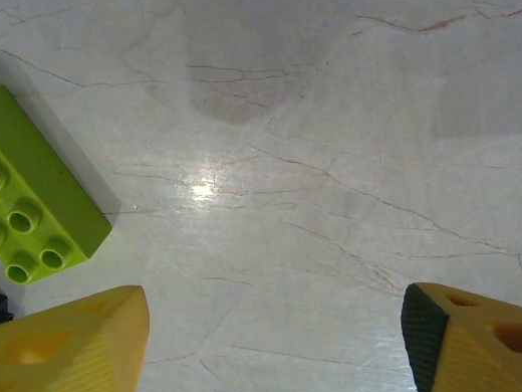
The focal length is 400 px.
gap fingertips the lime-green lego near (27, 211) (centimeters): 8.6
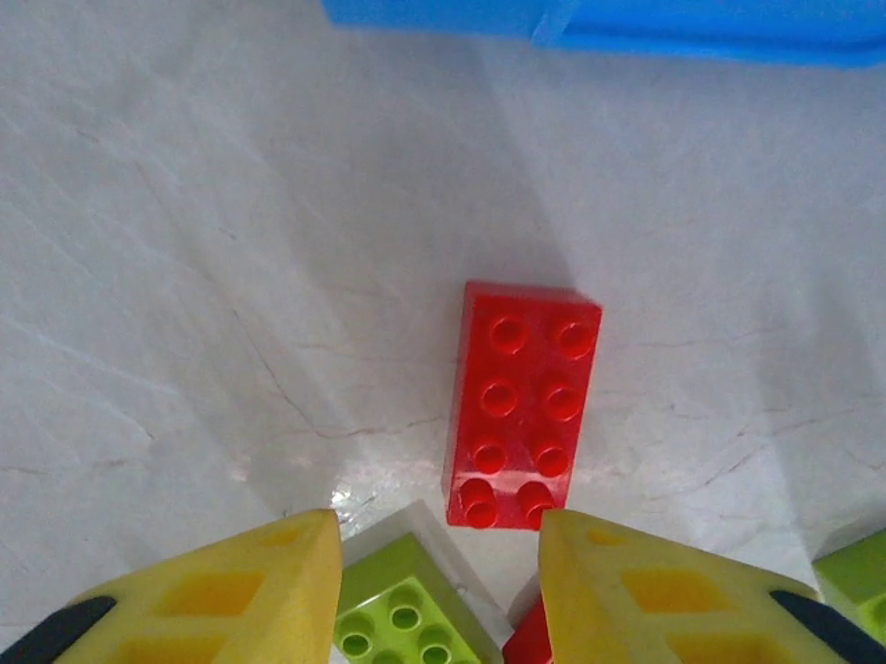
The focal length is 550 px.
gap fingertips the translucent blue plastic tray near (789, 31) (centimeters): 11.4
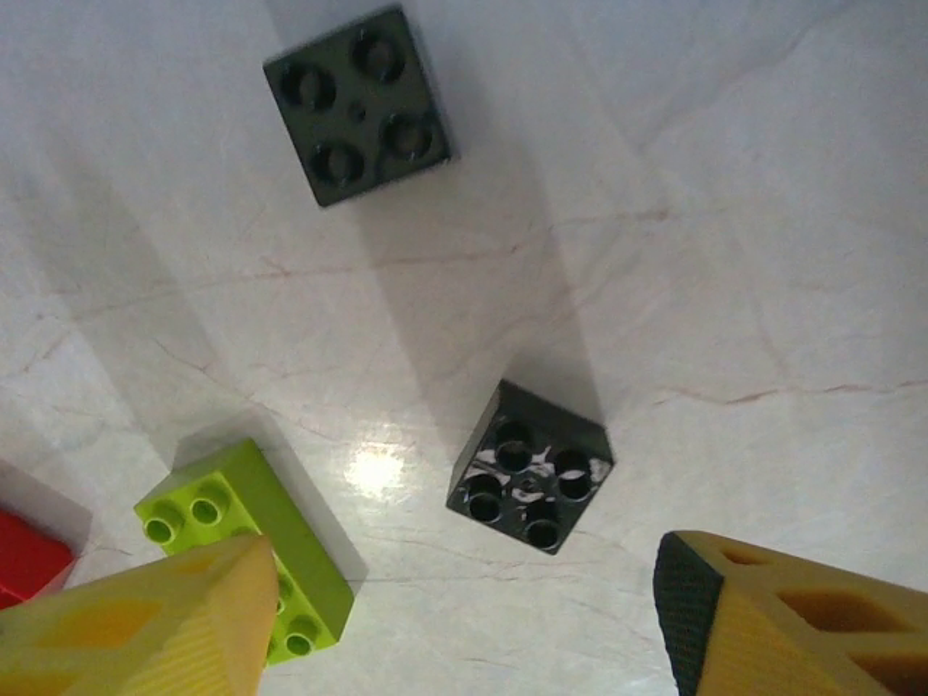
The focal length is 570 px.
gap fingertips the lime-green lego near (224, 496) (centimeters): 8.8
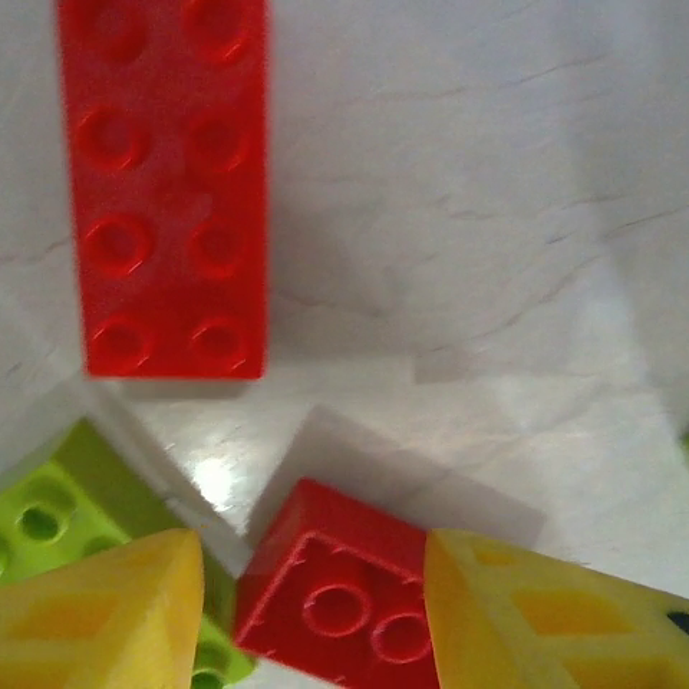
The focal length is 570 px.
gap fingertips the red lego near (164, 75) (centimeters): 7.9
